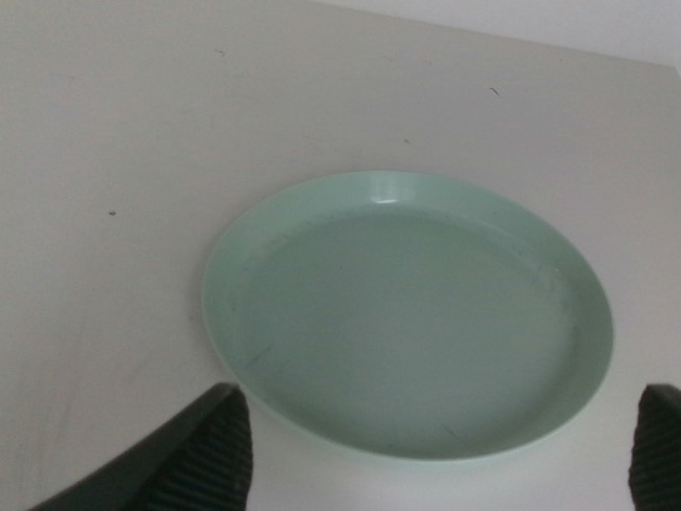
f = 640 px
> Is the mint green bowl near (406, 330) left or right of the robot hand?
left
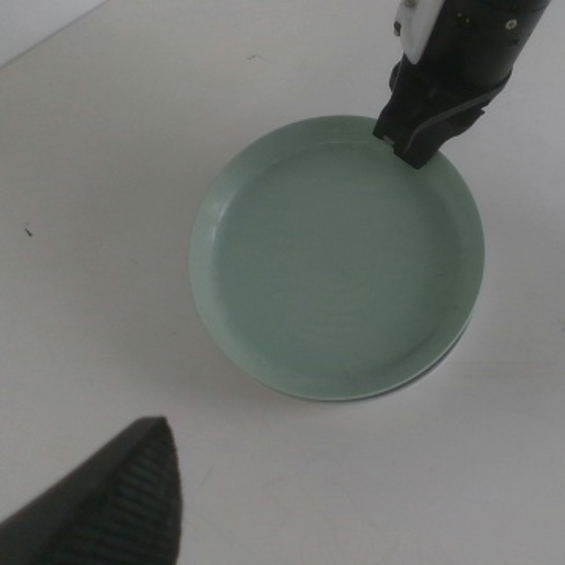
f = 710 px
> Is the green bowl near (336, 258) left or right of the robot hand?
left
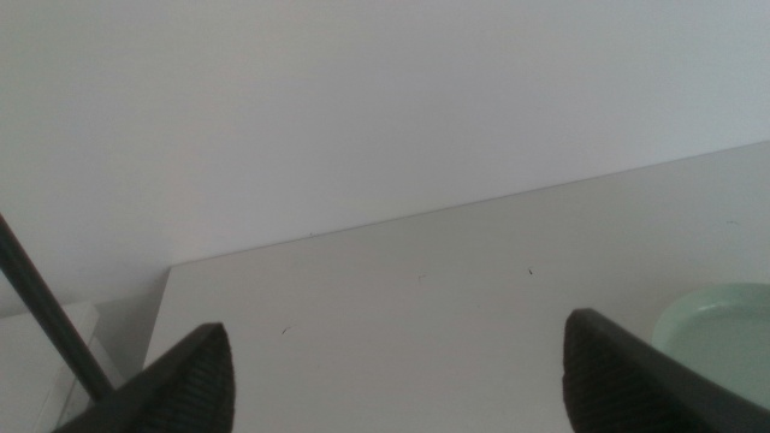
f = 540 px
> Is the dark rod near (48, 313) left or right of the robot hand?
left
